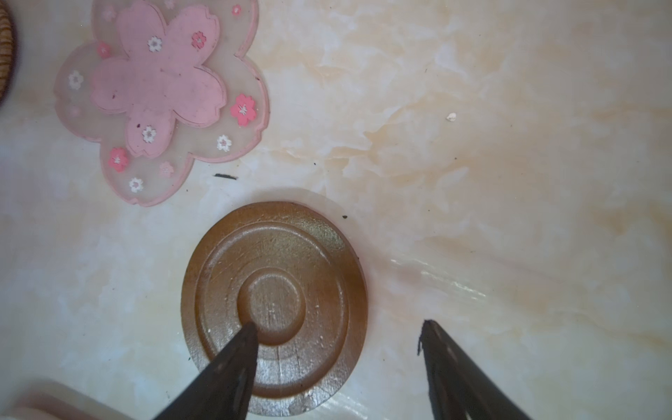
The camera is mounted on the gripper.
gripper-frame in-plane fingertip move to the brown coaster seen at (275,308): Left 3.7 cm and down 2.5 cm.
